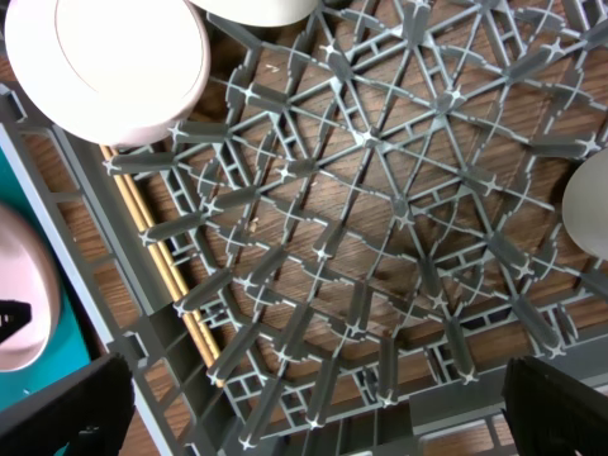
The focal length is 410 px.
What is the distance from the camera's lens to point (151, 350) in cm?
27.1

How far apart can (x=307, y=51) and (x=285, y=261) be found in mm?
168

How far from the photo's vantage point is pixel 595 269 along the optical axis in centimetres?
29.6

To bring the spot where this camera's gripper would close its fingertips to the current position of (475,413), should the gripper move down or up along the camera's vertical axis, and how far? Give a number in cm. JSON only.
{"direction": "down", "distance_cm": 9.8}

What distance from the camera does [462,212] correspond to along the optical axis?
31.1 centimetres

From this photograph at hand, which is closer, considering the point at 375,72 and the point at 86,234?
the point at 375,72

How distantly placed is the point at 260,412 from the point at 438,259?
0.18m

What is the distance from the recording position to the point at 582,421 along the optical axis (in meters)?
0.07

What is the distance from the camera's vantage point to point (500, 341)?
12.85 inches

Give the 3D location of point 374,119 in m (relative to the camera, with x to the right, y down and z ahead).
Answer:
(0.054, -0.083, 0.311)

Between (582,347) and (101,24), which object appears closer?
(101,24)

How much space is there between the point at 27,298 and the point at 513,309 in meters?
0.44

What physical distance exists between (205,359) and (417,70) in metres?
0.29

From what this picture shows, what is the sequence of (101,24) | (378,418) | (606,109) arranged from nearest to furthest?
(101,24), (606,109), (378,418)

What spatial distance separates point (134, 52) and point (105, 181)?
4.90 inches

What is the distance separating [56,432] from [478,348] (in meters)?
0.33

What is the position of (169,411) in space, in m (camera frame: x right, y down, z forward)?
(-0.102, 0.139, 0.315)

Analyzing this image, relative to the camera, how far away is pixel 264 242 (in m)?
0.35

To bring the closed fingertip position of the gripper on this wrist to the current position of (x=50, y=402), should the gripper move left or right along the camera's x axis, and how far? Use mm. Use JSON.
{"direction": "left", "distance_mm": 45}

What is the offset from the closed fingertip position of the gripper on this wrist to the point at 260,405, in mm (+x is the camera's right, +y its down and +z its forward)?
(-36, 101, 219)

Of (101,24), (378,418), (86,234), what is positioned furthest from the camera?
(86,234)

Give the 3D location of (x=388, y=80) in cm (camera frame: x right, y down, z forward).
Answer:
(6.3, -11.0, 30.4)

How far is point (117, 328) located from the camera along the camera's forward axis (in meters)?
0.28

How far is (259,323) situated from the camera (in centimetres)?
35.9

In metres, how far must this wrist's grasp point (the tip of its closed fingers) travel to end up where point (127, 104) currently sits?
0.21

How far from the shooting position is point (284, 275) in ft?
1.16

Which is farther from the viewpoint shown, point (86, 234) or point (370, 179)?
point (86, 234)
